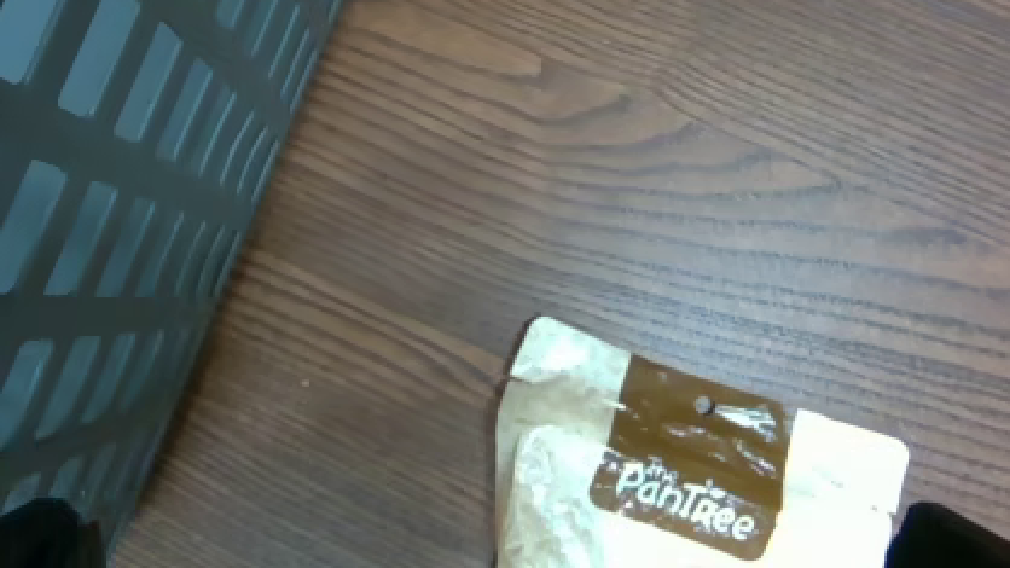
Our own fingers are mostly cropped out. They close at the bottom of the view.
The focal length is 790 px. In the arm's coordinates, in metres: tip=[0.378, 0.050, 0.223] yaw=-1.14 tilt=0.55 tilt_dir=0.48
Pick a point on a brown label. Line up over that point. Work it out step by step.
Brown label: at (692, 472)
Where the gripper would land: (483, 407)
Offset right in the picture ≈ 0.081 m
Offset up in the picture ≈ -0.023 m
Picture right, in the arm's axes = (cos(yaw), sin(yaw)) = (cos(-1.14), sin(-1.14)) = (0.418, -0.909)
Picture up, in the arm's axes = (-sin(yaw), cos(yaw)) = (0.909, 0.418)
Move = offset right × picture right + offset up × picture up = 0.081 × (0.418, -0.909) + (-0.023) × (0.909, 0.418) = (0.013, -0.083) m
Goal = tip + move = (0.378, 0.050) + (0.013, -0.083) = (0.391, -0.033) m
Distance to move = √(0.013² + (-0.083)²) = 0.084 m
Lined up to begin with (within 0.02 m)? 0.084 ≥ 0.02, so no
